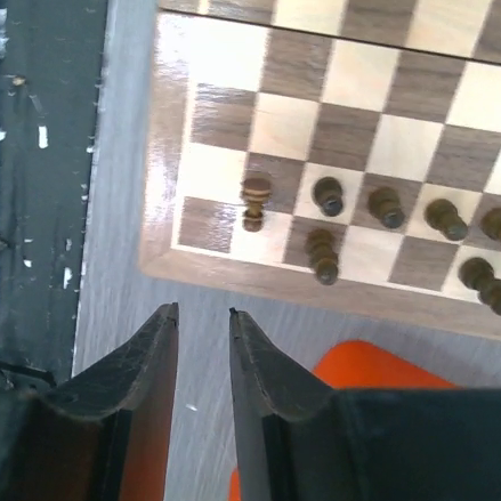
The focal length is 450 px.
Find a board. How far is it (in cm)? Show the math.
Position in the image: (296, 108)
Endpoints: (344, 310), (388, 47)
Apparent size = √((388 - 344)² + (310 - 47)²) = 267 px
Real size ≈ 14.0 cm
Depth = focal length · real size / apparent size = 450 · 14.0 / 267 = 23.6 cm
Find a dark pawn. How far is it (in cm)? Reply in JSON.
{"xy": [385, 205], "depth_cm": 21.7}
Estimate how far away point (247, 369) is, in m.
0.10
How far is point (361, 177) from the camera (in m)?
0.23
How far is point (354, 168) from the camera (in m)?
0.23
